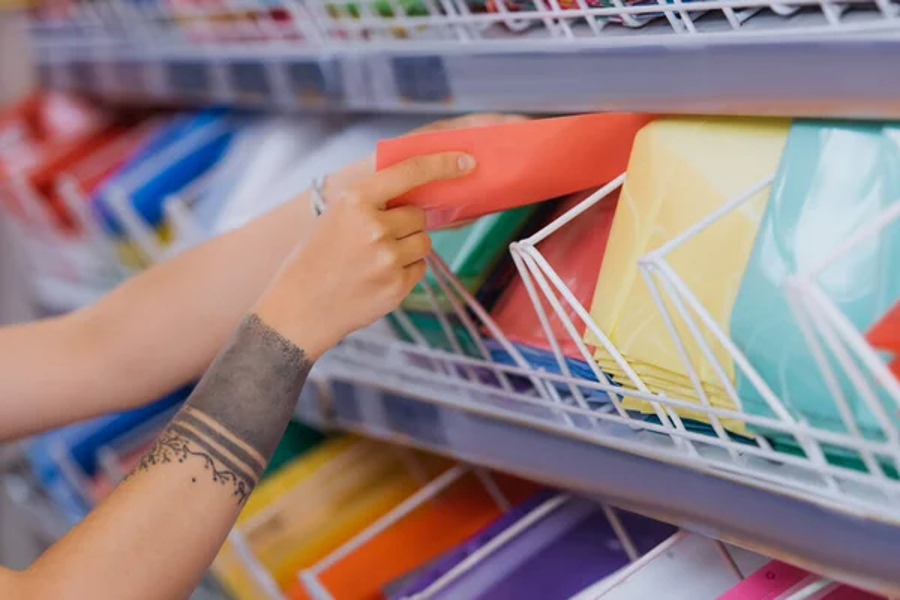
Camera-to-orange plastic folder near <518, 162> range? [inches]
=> 41.0
